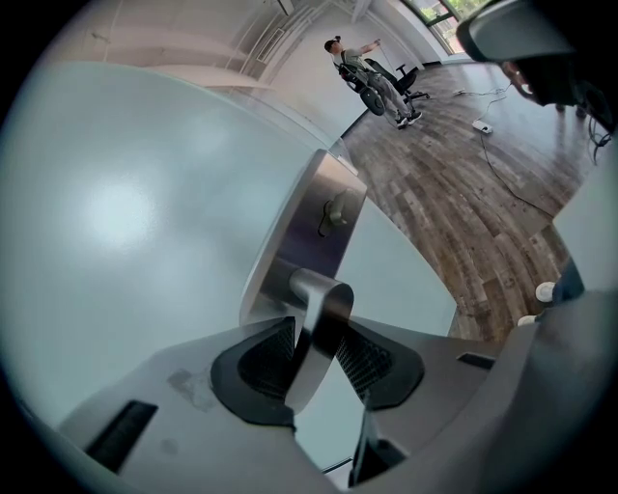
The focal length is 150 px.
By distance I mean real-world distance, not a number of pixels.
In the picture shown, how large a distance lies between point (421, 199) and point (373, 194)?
67.9cm

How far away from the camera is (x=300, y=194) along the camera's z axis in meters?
0.109

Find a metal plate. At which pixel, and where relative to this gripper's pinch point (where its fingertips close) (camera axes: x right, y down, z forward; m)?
(318,218), offset (-0.003, -0.075, 0.003)

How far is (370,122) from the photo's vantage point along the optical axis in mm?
2774

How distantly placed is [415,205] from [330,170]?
55.10 inches

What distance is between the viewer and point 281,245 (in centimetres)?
10.4

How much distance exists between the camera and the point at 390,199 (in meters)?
1.415

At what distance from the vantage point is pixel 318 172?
0.113m

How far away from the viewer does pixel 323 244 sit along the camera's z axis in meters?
0.115

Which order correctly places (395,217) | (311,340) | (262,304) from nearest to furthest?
(311,340), (262,304), (395,217)

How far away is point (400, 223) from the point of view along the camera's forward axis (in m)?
1.199

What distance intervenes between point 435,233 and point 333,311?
122.6 cm

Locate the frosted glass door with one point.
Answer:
(126, 222)

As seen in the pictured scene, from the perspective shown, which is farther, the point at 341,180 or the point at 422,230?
the point at 422,230

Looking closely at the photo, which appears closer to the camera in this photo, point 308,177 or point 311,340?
point 311,340

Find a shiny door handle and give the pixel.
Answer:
(323, 304)

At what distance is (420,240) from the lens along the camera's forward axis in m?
0.974

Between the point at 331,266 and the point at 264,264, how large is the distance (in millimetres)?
53

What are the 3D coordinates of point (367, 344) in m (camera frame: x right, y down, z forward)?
(0.028, 0.050, 0.063)

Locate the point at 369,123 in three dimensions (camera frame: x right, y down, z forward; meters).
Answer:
(1.400, -2.999, 2.785)
